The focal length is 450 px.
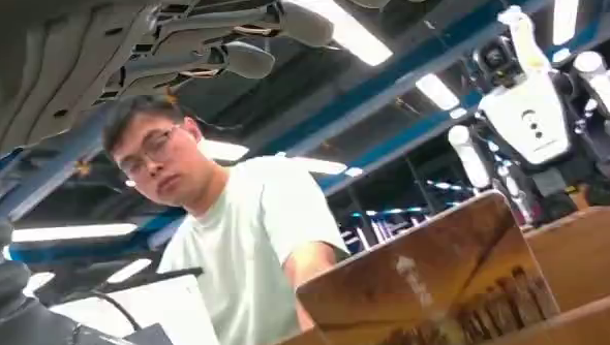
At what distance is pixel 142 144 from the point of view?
0.85m

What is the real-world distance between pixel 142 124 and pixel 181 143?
0.08 meters

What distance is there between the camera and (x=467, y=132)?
1981mm

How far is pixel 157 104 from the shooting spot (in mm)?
874

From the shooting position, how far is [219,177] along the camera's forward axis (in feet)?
3.11

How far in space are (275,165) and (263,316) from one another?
11.85 inches

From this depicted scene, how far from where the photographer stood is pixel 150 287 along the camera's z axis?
619 millimetres

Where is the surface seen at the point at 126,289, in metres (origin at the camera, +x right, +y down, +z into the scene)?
(-0.234, 0.154, 0.587)

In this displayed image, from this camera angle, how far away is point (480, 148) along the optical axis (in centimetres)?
197.4

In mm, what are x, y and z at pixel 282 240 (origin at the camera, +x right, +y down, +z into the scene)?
(-38, 119, 784)

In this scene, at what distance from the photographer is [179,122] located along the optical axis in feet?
2.92

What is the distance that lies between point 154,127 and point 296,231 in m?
0.33

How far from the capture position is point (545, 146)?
5.709 feet

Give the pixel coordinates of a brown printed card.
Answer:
(430, 292)
